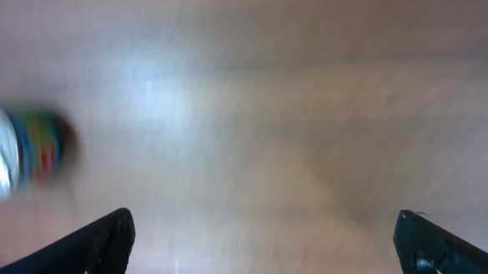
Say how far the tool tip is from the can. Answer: Approximately 210 mm
